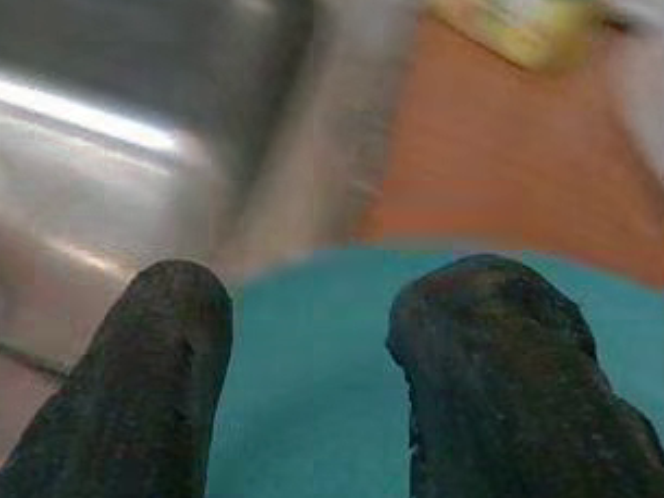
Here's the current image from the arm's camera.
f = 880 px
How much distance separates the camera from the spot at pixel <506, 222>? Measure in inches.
12.6 inches
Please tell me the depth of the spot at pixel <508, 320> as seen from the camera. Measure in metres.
0.089 metres
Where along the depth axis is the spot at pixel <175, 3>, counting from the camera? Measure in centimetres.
47.7 centimetres
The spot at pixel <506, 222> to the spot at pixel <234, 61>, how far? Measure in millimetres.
214 millimetres
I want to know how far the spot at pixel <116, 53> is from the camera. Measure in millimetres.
503 millimetres
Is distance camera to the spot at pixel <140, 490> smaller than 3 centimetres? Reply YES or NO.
NO
